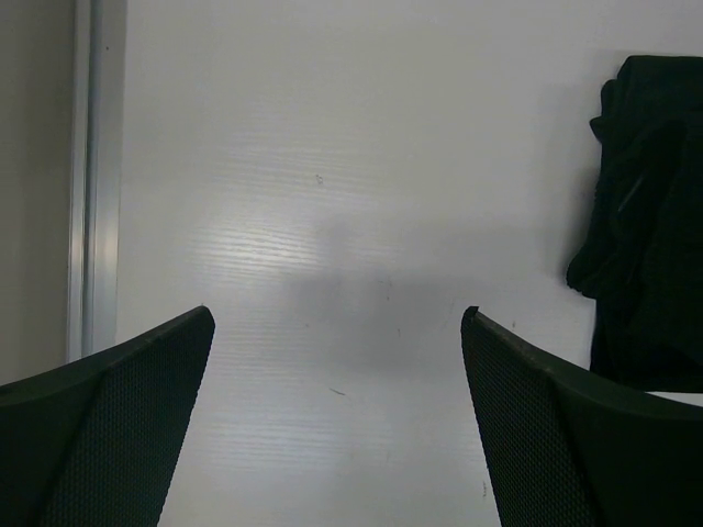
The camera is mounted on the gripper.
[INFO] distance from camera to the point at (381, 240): 34.4 cm
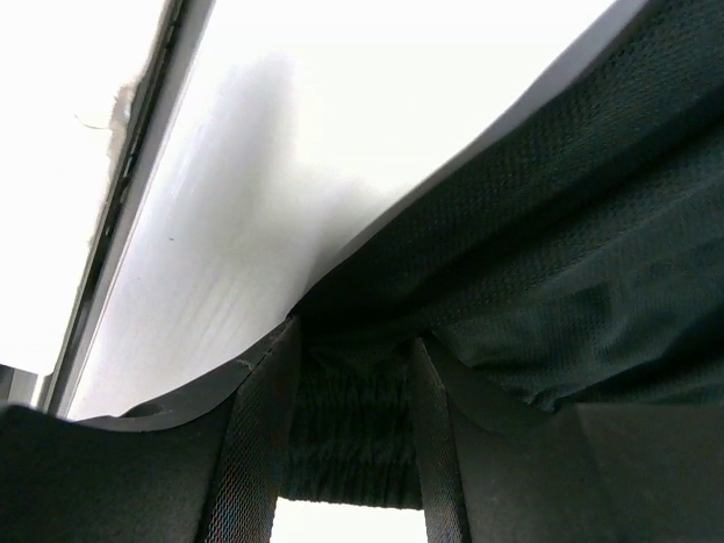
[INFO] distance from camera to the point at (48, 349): 14.4 cm
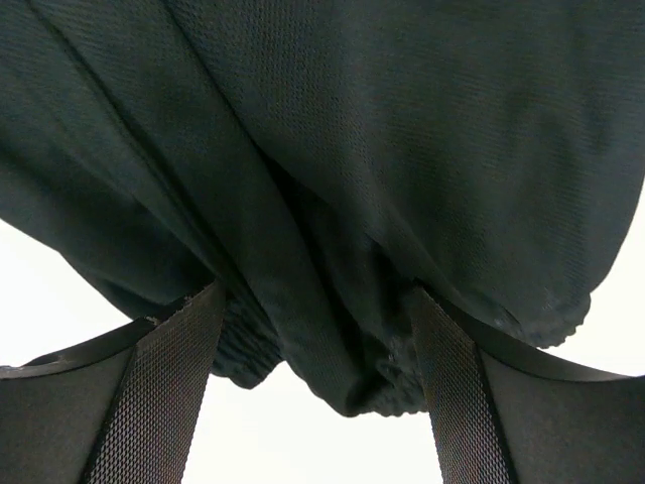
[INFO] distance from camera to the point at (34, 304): 17.7 cm
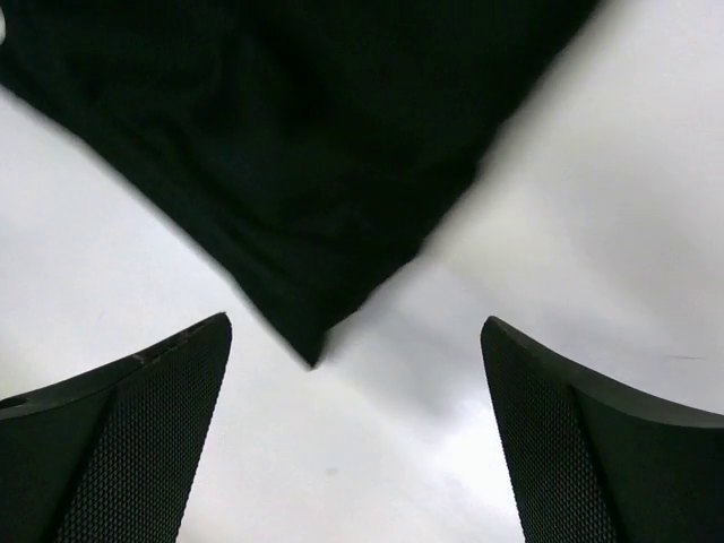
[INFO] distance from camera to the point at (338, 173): 20.1 cm
